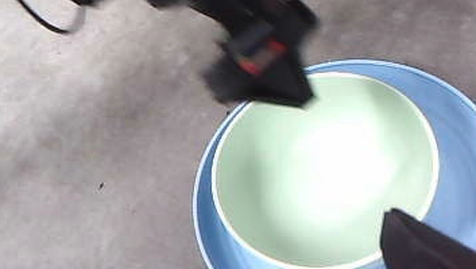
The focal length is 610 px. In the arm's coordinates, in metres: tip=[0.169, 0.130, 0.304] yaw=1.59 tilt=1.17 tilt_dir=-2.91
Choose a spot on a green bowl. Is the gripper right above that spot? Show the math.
Green bowl: at (306, 179)
Going straight down, the gripper lands: below the image
Error right in the image ~ -0.016 m
Error up in the image ~ 0.178 m
Image right, in the arm's axes = (cos(yaw), sin(yaw)) = (cos(1.59), sin(1.59)) = (-0.019, 1.000)
Image up, in the arm's axes = (-sin(yaw), cos(yaw)) = (-1.000, -0.019)
Move = error right * image right + error up * image up = -0.016 * (-0.019, 1.000) + 0.178 * (-1.000, -0.019) = (-0.178, -0.019) m
New position = tip + move = (0.169, 0.130) + (-0.178, -0.019) = (-0.009, 0.111) m
Length of the move = sqrt((-0.178)**2 + (-0.019)**2) = 0.179 m
Lined up (within 0.02 m)? 0.179 >= 0.02, so no
